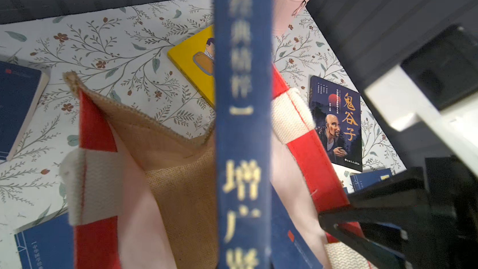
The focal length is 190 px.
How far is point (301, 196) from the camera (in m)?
0.181
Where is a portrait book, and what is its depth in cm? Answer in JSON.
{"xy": [192, 55], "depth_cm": 39.7}
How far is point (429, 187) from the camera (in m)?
0.117
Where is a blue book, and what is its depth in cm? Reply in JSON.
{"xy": [44, 242], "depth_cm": 25.5}
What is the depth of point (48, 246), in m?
0.254
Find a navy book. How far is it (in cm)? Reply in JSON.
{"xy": [335, 107], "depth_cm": 48.9}
